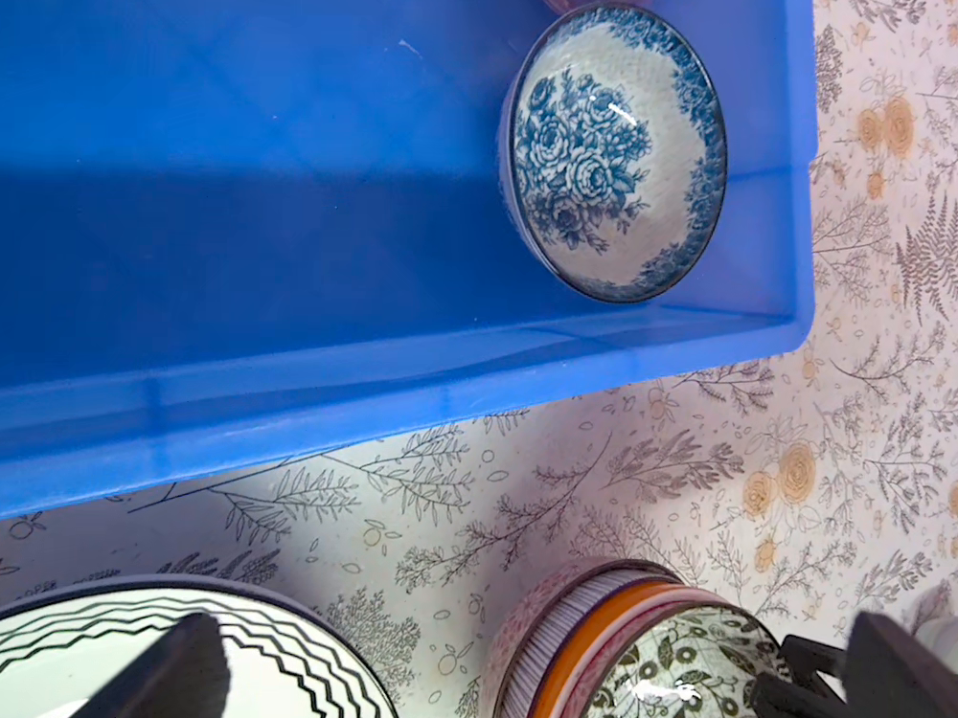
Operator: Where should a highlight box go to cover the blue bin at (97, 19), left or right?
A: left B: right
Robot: A
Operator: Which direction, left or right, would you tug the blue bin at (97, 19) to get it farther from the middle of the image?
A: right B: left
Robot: B
